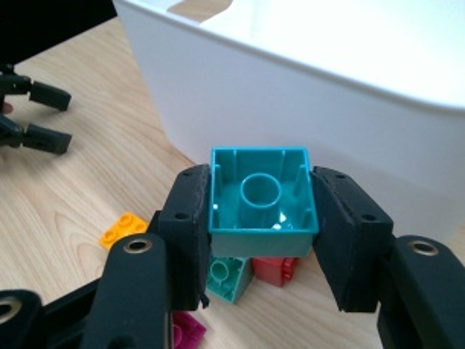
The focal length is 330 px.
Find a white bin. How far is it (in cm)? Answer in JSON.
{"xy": [458, 80], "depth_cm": 25.2}
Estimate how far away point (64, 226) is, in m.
0.28
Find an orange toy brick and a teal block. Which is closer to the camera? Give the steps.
Orange toy brick: pixel (130, 224), depth ≈ 24.5 cm
Teal block: pixel (262, 218), depth ≈ 10.0 cm
Compare the depths: 10.0 < 24.5
Closer: teal block
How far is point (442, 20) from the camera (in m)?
0.24
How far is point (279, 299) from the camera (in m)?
0.21
